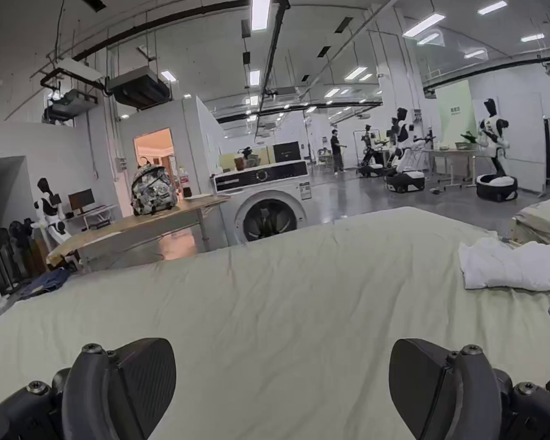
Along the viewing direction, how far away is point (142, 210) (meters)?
1.22

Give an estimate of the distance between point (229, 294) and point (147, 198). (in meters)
0.92

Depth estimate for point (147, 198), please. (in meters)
1.19

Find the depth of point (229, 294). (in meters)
0.57

